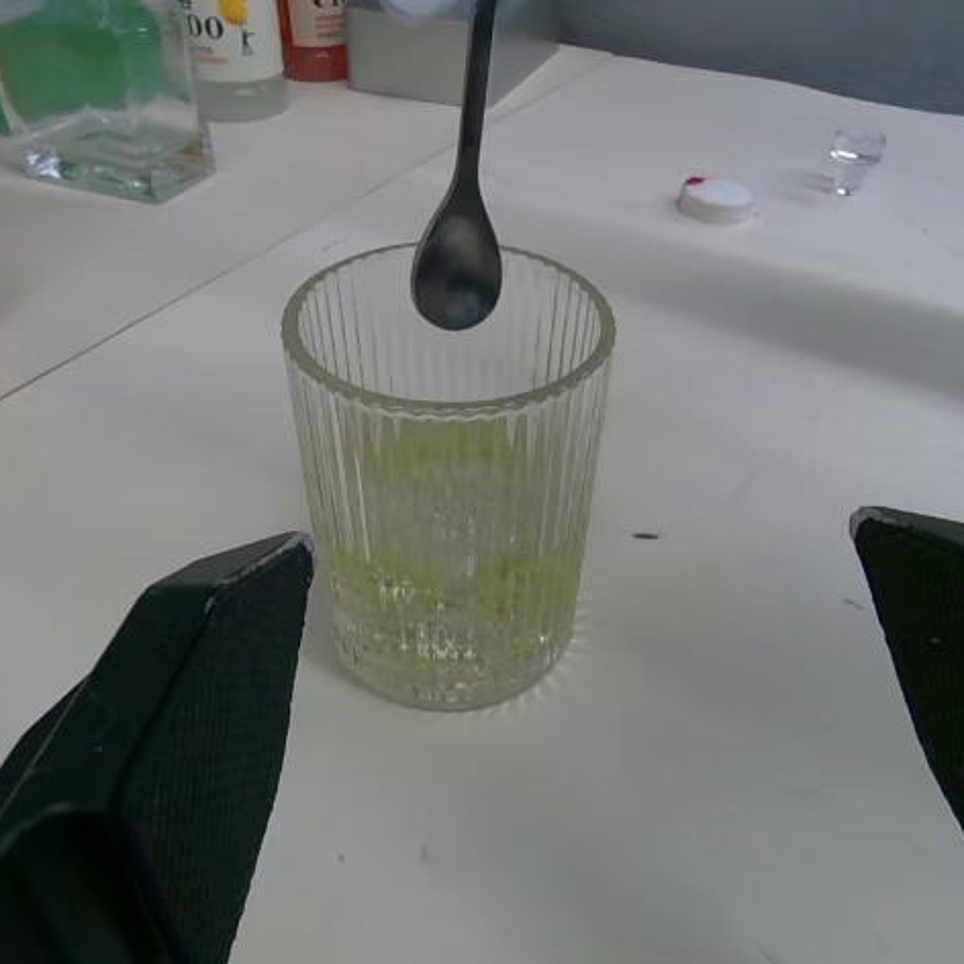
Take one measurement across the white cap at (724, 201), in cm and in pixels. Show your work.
Real span ≈ 3.8 cm
Endpoints: (681, 196), (754, 206)
Apparent span = √((754 - 681)² + (206 - 196)²) = 74 px
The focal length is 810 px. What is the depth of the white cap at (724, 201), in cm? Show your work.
Distance = focal length · real span / apparent span = 810 · 3.8 / 74 = 41.6 cm
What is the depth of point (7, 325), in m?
0.322
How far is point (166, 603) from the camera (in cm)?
7.3
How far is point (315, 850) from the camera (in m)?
0.175
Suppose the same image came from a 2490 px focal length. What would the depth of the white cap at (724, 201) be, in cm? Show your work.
Distance = focal length · real span / apparent span = 2490 · 3.8 / 74 = 127.9 cm
